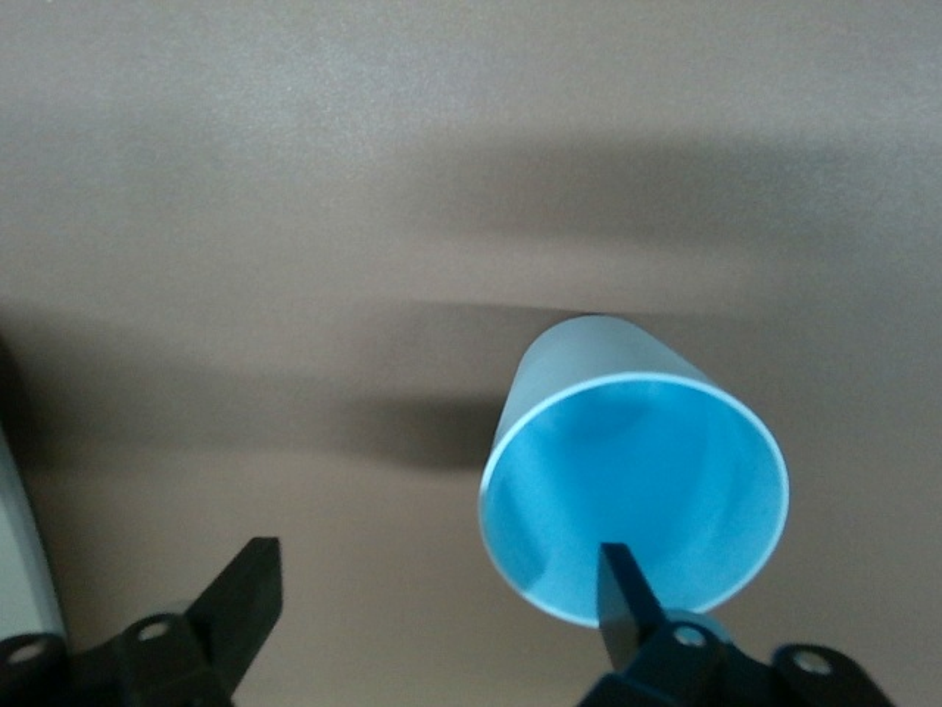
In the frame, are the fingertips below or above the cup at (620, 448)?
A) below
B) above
A)
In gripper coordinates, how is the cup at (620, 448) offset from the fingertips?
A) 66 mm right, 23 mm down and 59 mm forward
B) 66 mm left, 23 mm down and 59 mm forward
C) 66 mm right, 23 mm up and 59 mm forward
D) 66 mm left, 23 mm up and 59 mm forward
C)
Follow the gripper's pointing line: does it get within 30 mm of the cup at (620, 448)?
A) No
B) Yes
A)
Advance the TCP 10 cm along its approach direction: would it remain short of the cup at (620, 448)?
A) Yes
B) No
B)
